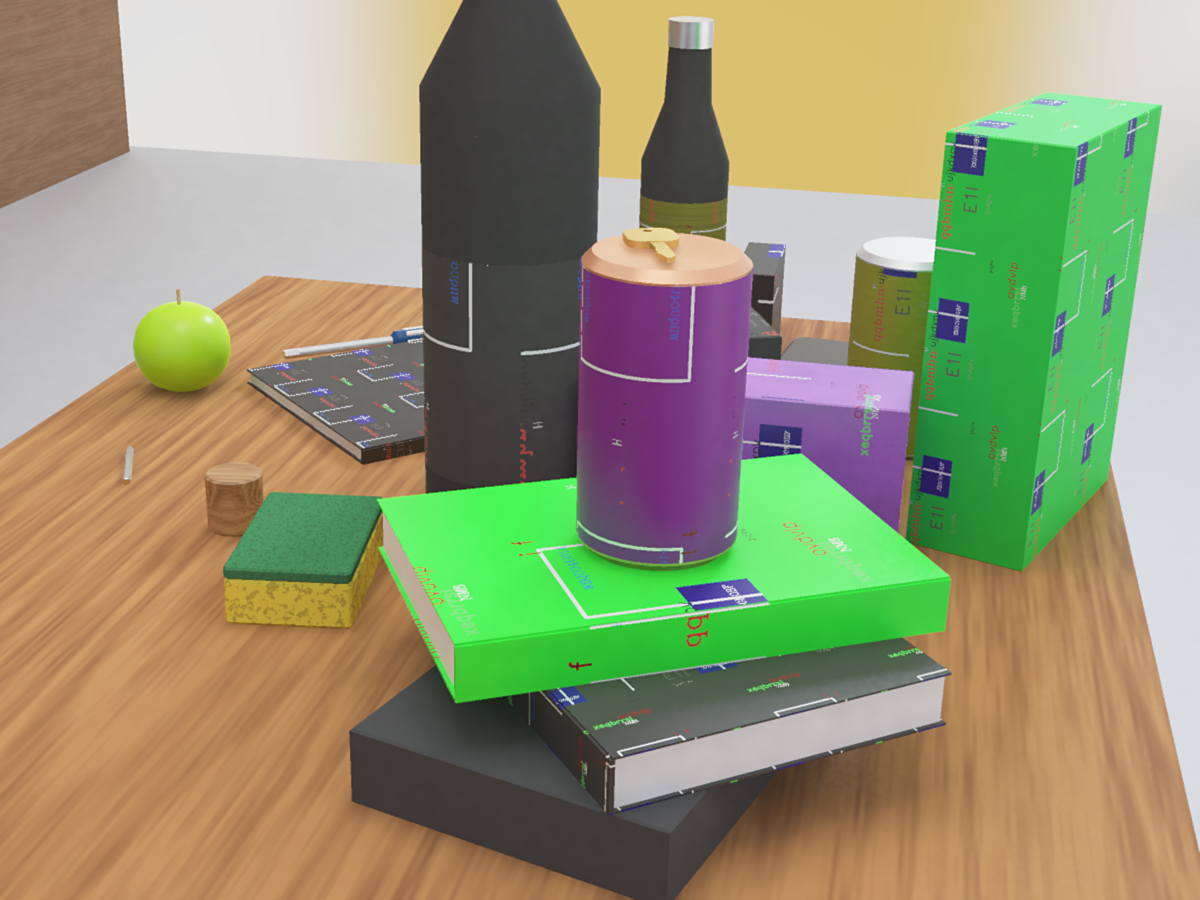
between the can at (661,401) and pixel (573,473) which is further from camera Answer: Pixel (573,473)
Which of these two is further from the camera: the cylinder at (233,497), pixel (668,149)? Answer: Pixel (668,149)
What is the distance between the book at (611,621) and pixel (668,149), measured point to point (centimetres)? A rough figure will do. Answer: 55 cm
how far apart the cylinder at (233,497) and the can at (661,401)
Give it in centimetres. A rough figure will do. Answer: 32 cm
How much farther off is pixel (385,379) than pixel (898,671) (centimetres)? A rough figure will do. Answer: 44 cm
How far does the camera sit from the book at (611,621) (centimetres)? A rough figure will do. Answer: 61 cm
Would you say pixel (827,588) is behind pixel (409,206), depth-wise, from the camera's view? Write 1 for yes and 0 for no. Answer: 0
